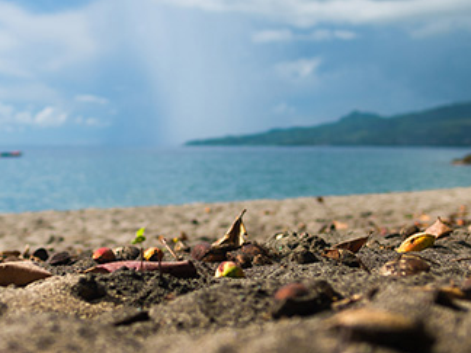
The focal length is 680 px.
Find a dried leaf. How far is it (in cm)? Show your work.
Location: (149, 266)
Opposite edges: (86, 270), (196, 268)
Size in the image = √((196 - 86)² + (270 - 268)²) = 110 px
True size ≈ 10.0 cm
Depth = focal length × true size / size in the image = 680 × 10.0 / 110 = 61.8 cm
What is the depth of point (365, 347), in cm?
33.7
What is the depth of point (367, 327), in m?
0.34
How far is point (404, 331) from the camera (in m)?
0.34
